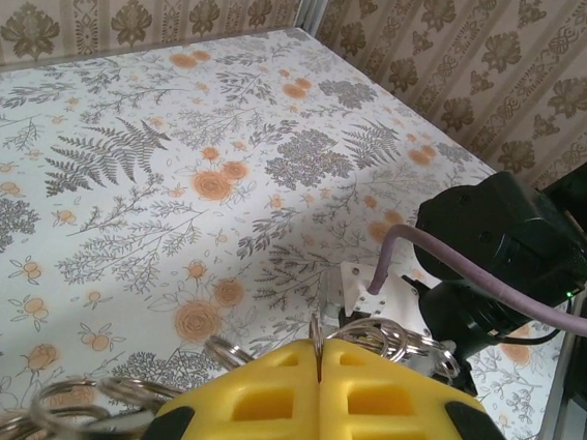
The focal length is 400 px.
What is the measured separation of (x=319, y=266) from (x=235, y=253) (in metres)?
0.094

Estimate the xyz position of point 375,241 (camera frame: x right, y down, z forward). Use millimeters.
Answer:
(103, 27, 503)

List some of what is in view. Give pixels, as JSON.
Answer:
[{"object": "keyring", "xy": [388, 336]}]

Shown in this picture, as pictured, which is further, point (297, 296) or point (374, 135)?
point (374, 135)

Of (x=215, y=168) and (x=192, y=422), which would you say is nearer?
(x=192, y=422)

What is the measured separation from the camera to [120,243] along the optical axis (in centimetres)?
38.9

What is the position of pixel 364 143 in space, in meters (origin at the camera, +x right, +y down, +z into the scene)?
(0.115, -0.123, 0.643)

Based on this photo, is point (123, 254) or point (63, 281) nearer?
point (63, 281)

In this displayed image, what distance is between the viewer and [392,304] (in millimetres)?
288

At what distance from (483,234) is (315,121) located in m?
0.457

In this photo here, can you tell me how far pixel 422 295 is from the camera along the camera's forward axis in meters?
0.316

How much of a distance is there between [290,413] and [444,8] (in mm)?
830

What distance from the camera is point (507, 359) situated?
1.461 ft

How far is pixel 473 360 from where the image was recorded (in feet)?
1.407

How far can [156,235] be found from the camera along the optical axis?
40.8 cm

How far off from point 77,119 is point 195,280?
0.252 metres

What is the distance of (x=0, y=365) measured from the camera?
0.972 ft

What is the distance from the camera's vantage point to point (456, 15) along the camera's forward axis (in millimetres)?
716
